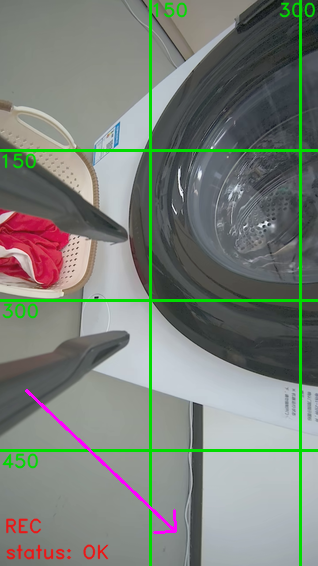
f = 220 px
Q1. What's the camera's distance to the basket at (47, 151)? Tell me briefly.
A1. It's about 42.5 centimeters away.

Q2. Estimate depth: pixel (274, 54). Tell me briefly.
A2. Depth: 28.9 centimeters.

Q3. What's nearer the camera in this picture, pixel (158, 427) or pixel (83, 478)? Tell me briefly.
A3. Pixel (83, 478) is the nearer one.

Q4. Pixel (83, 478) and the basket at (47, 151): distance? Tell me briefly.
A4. I'd say 72.6 centimeters.

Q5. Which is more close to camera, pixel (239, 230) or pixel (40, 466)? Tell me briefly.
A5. Going with pixel (239, 230).

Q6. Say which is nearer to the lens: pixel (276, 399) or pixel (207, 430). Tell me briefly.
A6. It's pixel (276, 399).

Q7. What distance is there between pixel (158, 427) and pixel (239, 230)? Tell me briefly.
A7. Somewhere around 65.6 centimeters.

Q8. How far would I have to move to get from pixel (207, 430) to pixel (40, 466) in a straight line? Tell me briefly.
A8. Best guess: 60.8 centimeters.

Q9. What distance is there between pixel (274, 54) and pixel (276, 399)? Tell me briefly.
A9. Roughly 46.1 centimeters in a straight line.

